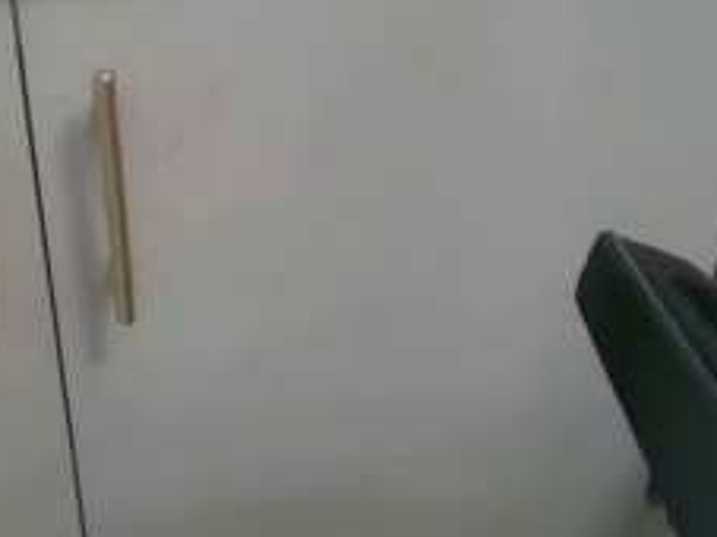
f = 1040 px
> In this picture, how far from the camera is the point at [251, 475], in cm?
70.7cm.
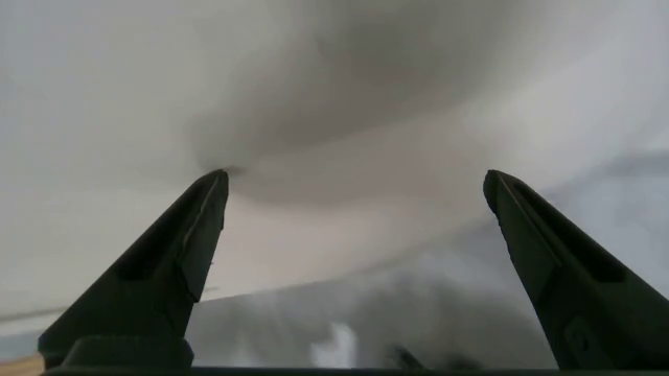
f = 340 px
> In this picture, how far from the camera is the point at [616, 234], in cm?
57.3cm.
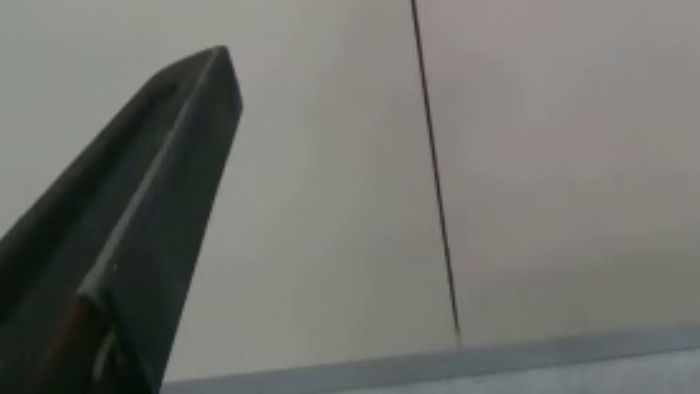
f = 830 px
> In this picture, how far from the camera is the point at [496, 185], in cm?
67.4cm.
